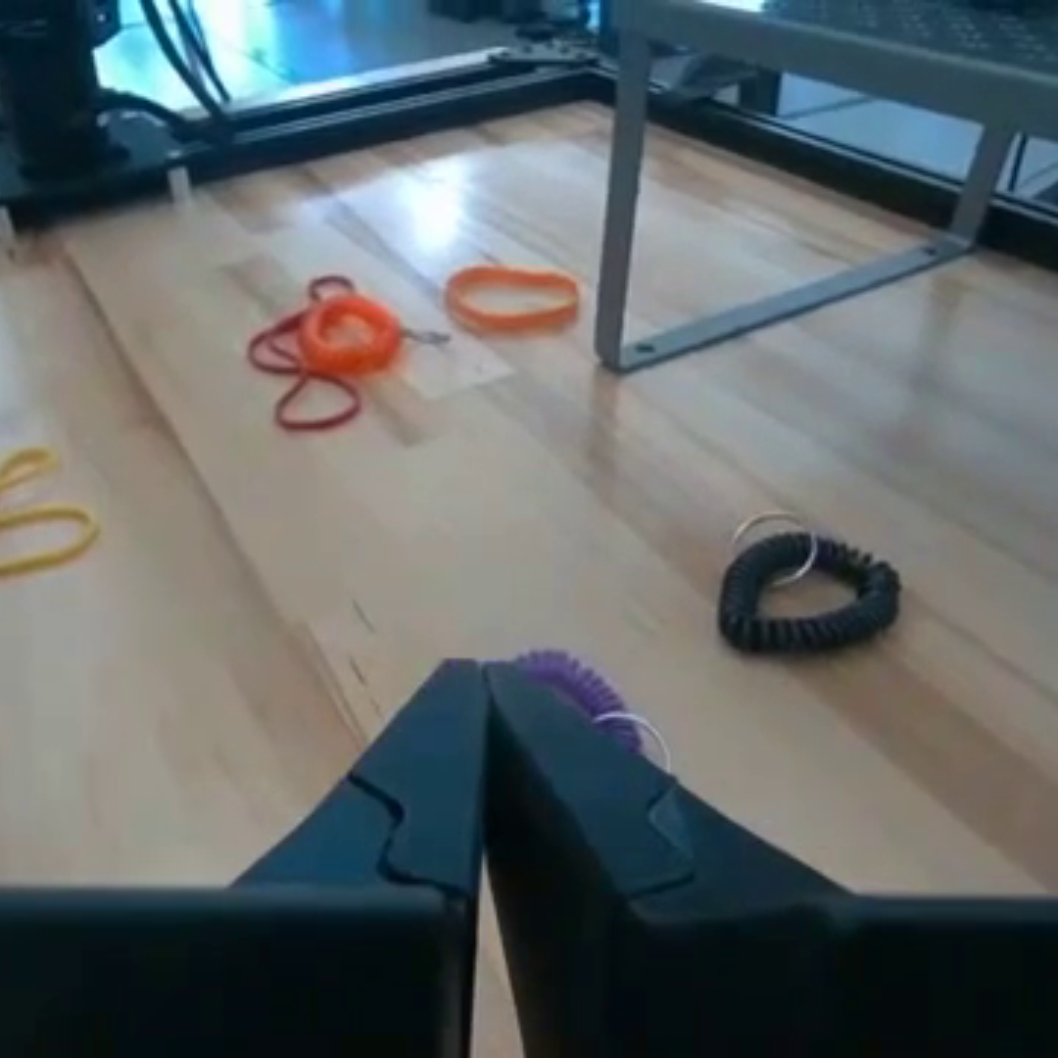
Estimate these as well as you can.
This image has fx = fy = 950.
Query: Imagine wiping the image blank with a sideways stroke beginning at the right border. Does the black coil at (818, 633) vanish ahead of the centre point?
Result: yes
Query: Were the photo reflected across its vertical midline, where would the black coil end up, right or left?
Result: left
